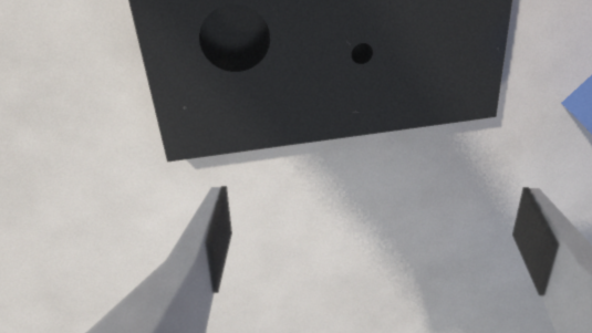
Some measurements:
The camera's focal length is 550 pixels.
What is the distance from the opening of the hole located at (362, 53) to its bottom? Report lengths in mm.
9 mm

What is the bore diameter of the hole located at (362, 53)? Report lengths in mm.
10 mm

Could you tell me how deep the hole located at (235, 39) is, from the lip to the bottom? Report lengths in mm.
15 mm

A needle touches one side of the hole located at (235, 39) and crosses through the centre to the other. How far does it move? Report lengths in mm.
30 mm

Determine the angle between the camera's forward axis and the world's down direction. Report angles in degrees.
34°

